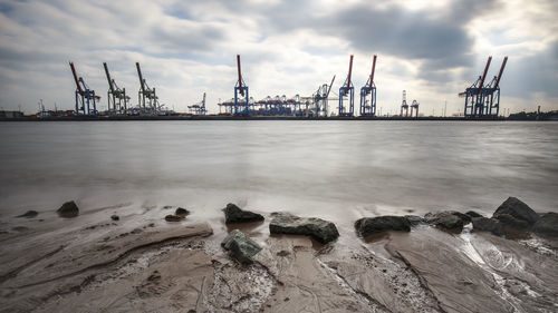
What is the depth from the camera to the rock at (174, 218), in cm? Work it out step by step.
Edge pixels: (164, 217), (184, 218)
True size across the line of sight: about 26.1 cm
Size in pixels = sqrt((184 - 164)^2 + (218 - 217)^2) = 20 px
Focal length: about 260 px
Depth = focal length * true size / size in pixels = 260 * 26.1 / 20 = 339.3 cm
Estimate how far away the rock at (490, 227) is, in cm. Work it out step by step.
Edge pixels: (471, 223), (504, 229)
True size across the line of sight: about 39.4 cm
Size in pixels = sqrt((504 - 471)^2 + (229 - 223)^2) = 34 px
Depth = focal length * true size / size in pixels = 260 * 39.4 / 34 = 301.3 cm
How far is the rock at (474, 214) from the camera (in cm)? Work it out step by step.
Edge pixels: (467, 211), (482, 217)
True size across the line of sight: about 22.8 cm
Size in pixels = sqrt((482 - 467)^2 + (217 - 211)^2) = 16 px
Depth = focal length * true size / size in pixels = 260 * 22.8 / 16 = 370.5 cm
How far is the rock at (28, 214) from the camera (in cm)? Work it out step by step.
Edge pixels: (17, 215), (38, 214)
True size across the line of sight: about 28.8 cm
Size in pixels = sqrt((38 - 17)^2 + (215 - 214)^2) = 21 px
Depth = focal length * true size / size in pixels = 260 * 28.8 / 21 = 356.6 cm
